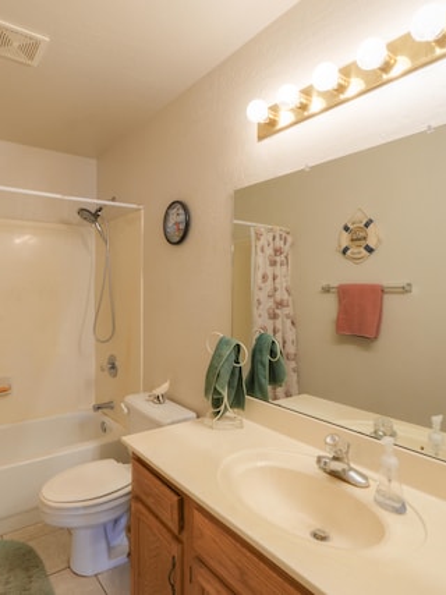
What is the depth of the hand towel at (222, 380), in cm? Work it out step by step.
Edges: (221, 335), (221, 414)
Physical size ≈ 33.3 cm
Size in the image = 414 - 335 = 79 px
Focal length ≈ 370 px
Depth = focal length * physical size / size in the image = 370 * 33.3 / 79 = 156.0 cm
